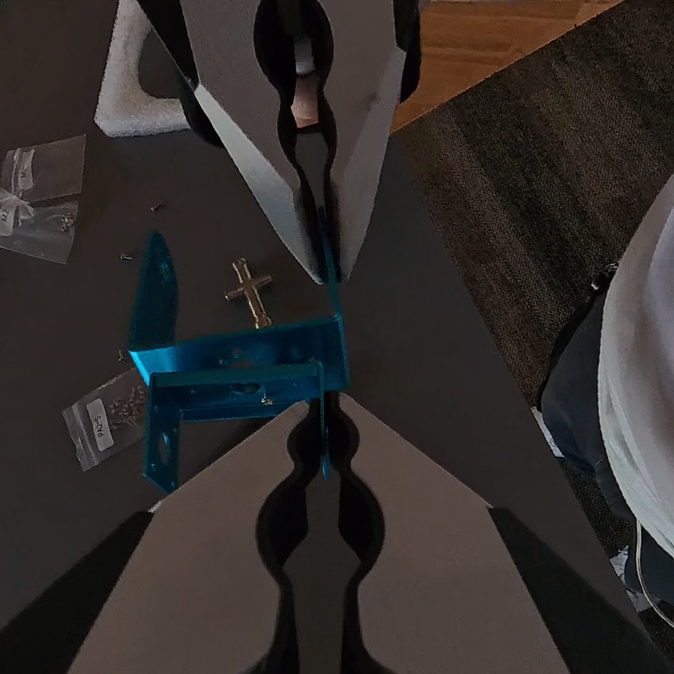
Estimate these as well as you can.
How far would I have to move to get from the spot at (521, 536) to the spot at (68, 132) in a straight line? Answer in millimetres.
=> The direct distance between the spot at (521, 536) and the spot at (68, 132) works out to 419 millimetres.
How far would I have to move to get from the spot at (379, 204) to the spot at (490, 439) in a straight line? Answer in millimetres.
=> The direct distance between the spot at (379, 204) and the spot at (490, 439) works out to 139 millimetres.
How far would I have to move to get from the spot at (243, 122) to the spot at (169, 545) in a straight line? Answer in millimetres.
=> The direct distance between the spot at (243, 122) and the spot at (169, 545) works out to 131 millimetres.
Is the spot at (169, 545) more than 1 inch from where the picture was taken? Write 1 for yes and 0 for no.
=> 1
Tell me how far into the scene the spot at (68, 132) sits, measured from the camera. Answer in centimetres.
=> The depth of the spot at (68, 132) is 41.5 centimetres.
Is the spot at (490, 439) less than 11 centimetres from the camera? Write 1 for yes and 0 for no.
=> 0
